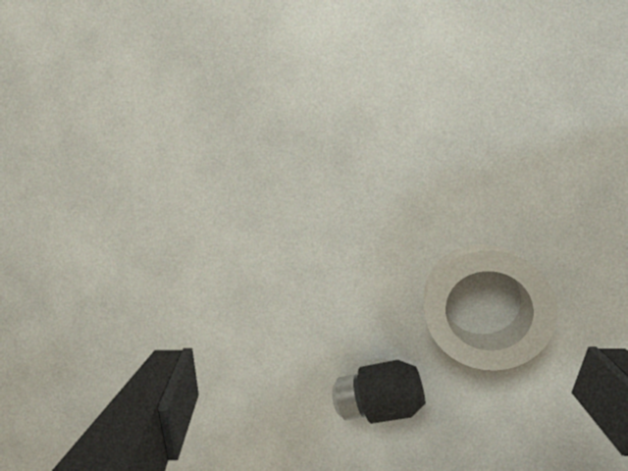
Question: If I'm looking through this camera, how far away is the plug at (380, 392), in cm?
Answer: 16.4 cm

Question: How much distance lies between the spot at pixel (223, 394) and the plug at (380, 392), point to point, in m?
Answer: 0.091 m

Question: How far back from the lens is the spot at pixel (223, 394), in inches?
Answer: 8.3 in

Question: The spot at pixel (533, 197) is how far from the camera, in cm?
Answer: 16.3 cm

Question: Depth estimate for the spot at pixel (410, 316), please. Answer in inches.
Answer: 7.1 in

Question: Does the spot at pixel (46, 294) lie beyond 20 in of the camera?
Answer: no

